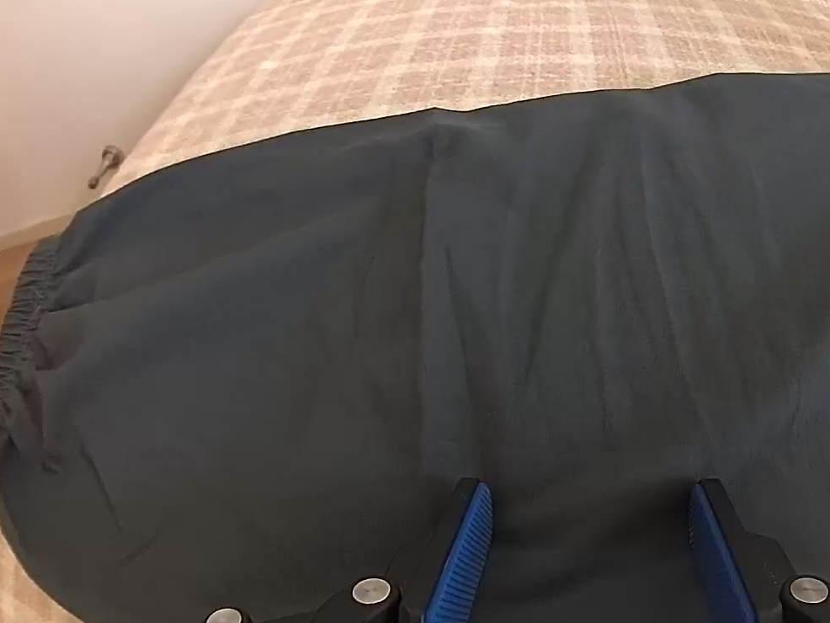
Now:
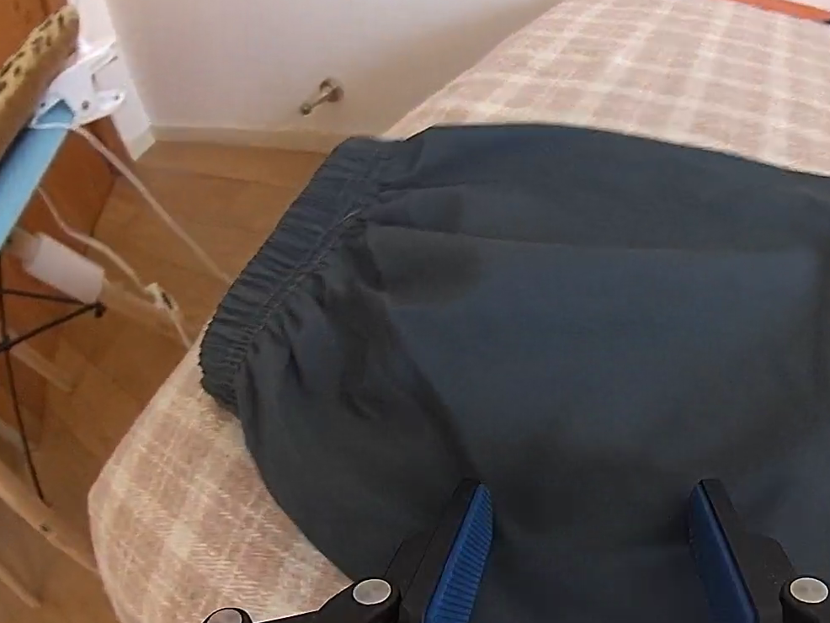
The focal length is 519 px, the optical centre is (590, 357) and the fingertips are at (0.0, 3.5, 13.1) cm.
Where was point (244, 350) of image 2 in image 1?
out of view
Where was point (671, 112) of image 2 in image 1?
[294, 101]
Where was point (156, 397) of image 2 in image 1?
out of view
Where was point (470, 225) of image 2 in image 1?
[101, 290]
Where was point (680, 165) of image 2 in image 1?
[255, 162]
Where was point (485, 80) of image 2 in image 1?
[159, 131]
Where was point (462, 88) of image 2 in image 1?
[142, 146]
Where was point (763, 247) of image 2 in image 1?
[310, 214]
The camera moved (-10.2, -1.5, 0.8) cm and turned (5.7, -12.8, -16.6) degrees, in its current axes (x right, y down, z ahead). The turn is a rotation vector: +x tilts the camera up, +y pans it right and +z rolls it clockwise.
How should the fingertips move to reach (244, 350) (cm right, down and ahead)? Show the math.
In image 1: out of view, so can't triangulate
Estimated depth: about 13.0 cm
Right of the camera: about -10.3 cm
Down from the camera: about -0.2 cm
From the fingertips = (right, down, depth) - fingertips = (-10.3, -0.2, 13.0) - (0.0, 3.5, 13.1) = (-10.3, -3.7, -0.1) cm
Is that point where the fingertips would close? no
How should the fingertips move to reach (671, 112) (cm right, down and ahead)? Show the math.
In image 1: (294, 101)
Lens distortion: too large to triangulate
Estimated depth: about 23.9 cm
Right of the camera: about 4.1 cm
Down from the camera: about -12.4 cm
From the fingertips = (right, down, depth) - fingertips = (4.1, -12.4, 23.9) - (0.0, 3.5, 13.1) = (4.1, -15.9, 10.8) cm
Is that point where the fingertips would close? no
